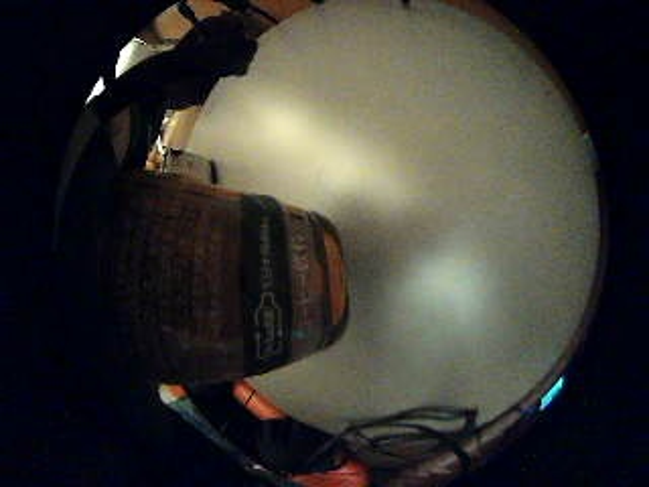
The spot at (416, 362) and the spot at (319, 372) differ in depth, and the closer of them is the spot at (416, 362).
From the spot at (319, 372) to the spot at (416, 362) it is 3.9 in.
